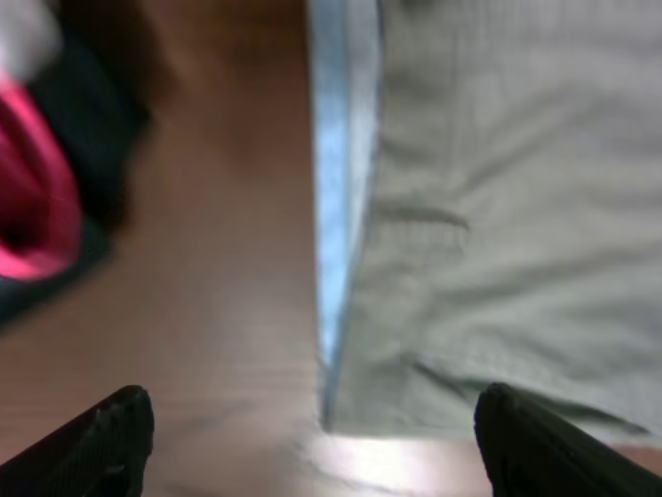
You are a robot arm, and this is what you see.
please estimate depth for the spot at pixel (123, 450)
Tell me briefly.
Around 8.1 cm.
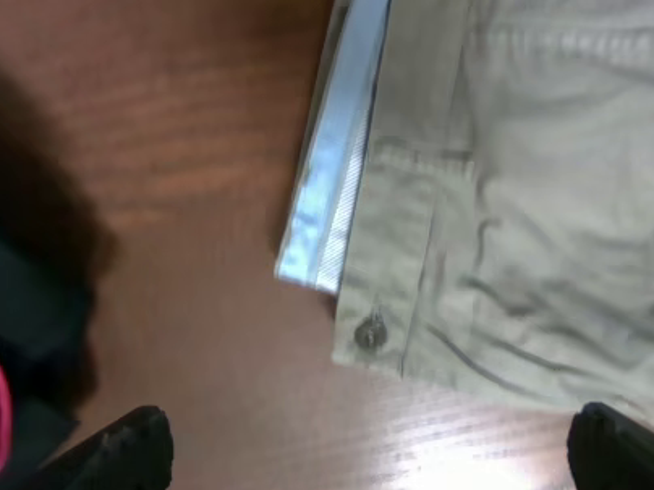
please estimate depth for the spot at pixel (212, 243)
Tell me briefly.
Around 27.5 cm.
